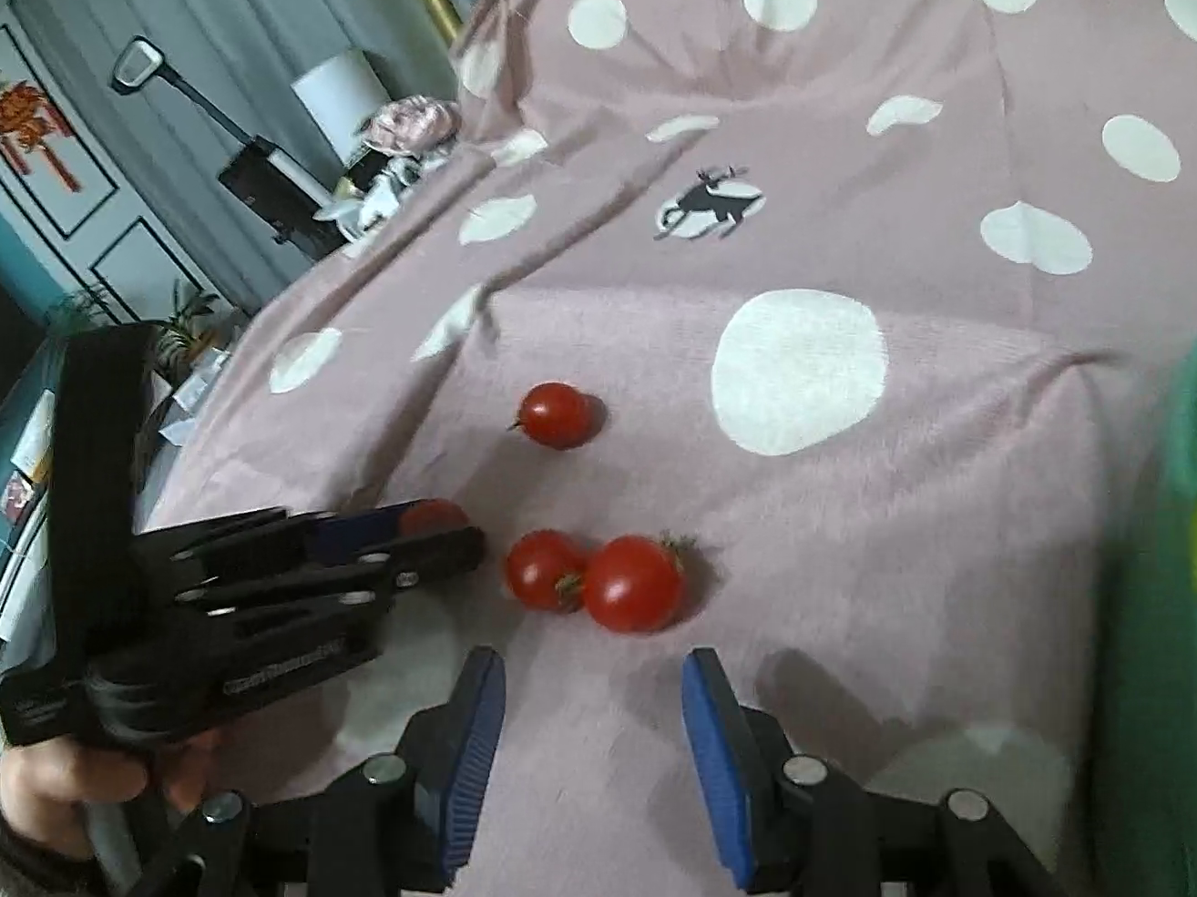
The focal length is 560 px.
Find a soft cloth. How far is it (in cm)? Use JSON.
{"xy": [879, 226], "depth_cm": 23.9}
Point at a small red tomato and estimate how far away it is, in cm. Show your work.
Position in the image: (546, 563)
Edge pixels: (537, 610), (551, 530)
Span in pixels = sqrt((551 - 537)^2 + (610 - 530)^2) = 81 px
Physical span ≈ 2.6 cm
Depth = focal length * physical span / span in pixels = 560 * 2.6 / 81 = 18.0 cm
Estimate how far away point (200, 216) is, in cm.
148.3
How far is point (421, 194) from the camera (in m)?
0.46
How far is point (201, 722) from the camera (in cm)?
10.6
